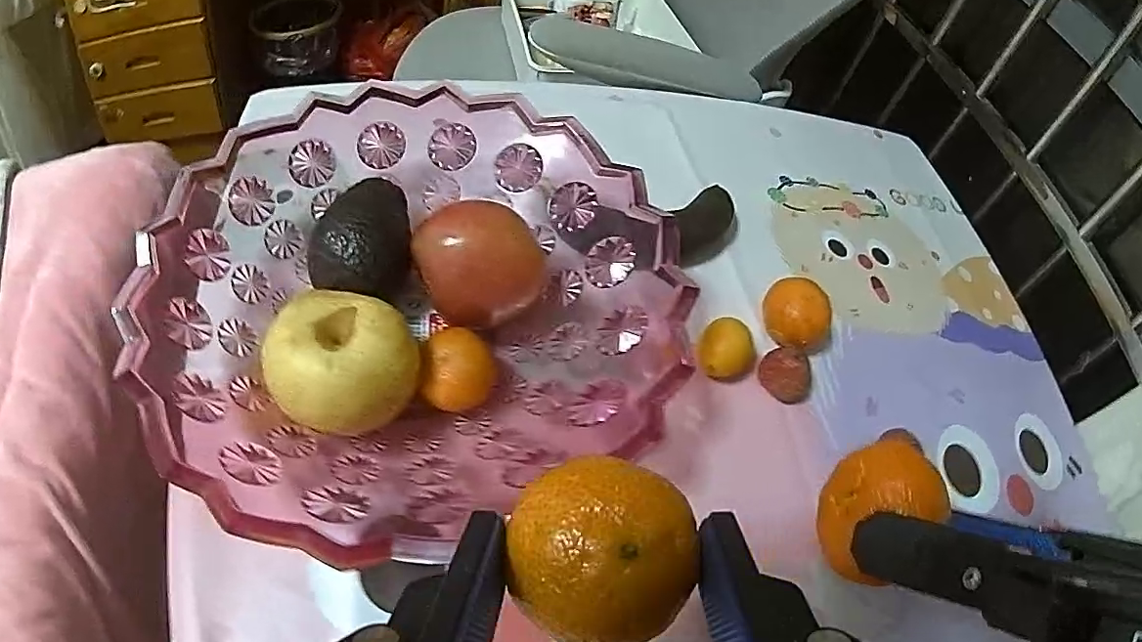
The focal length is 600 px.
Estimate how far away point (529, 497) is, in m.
0.118
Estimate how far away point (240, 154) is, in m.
0.278
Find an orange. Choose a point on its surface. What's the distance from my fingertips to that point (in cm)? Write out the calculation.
Where the fingertips would meet: pixel (592, 535), depth ≈ 13.1 cm
Orange: pixel (602, 564), depth ≈ 10.6 cm
Forward = object depth − fingertip depth = 10.6 − 13.1 = -2.5 cm
Right of the fingertips ≈ 0.2 cm
Down from the fingertips ≈ -0.1 cm
Straight-line distance = √(forward² + right² + down²) = √((-2.5)² + 0.2² + (-0.1)²) = 2.5 cm
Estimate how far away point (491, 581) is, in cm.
10.5
